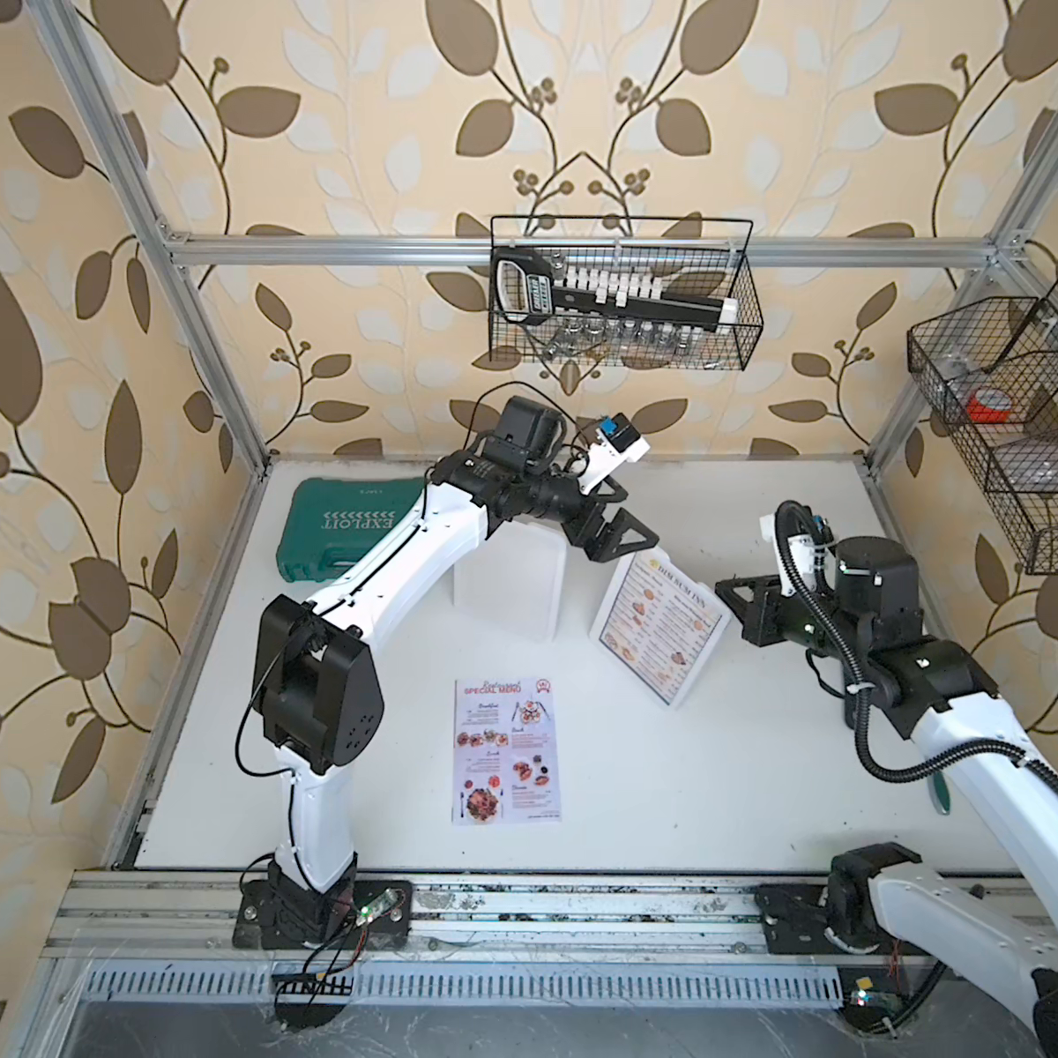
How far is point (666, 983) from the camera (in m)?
0.711
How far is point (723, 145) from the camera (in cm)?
83.9
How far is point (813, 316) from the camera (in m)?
1.022
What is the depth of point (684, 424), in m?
1.194
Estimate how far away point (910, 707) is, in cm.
53.3
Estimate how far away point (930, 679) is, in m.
0.533
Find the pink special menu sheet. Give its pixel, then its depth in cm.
(506, 753), 88.1 cm
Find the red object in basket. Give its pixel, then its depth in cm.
(987, 405), 81.9 cm
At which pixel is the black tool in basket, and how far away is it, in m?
(526, 284), 0.861 m
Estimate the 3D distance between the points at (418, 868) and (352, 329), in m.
0.794
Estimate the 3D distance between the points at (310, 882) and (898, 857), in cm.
58.5
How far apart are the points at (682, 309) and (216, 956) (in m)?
0.944
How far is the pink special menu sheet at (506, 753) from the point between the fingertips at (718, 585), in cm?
36.6
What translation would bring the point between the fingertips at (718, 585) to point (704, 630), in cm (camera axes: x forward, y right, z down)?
3.6, -0.8, 6.0
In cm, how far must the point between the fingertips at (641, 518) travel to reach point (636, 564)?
9.0
